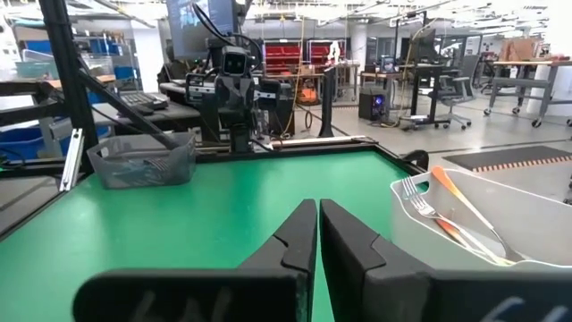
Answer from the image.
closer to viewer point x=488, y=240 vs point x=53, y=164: Point x=488, y=240
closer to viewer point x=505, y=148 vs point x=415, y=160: Point x=415, y=160
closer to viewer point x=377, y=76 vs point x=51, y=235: Point x=51, y=235
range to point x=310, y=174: 0.659 m
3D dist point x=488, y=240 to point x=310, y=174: 0.356 m
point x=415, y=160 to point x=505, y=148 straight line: 3.553 m
